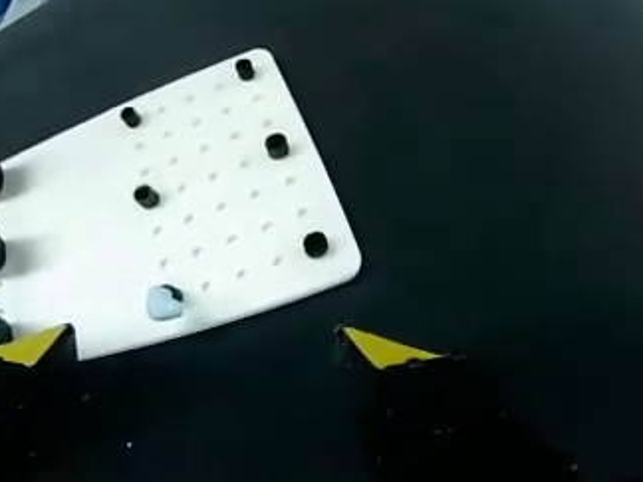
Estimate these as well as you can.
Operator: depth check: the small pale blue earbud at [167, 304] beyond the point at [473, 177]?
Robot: No.
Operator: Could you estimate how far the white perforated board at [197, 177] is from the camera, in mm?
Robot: 231 mm.
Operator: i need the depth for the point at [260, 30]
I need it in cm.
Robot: 26.8 cm.
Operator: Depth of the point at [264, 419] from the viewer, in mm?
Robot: 202 mm.
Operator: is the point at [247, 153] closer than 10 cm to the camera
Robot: No.
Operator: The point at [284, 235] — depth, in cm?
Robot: 22.0 cm.
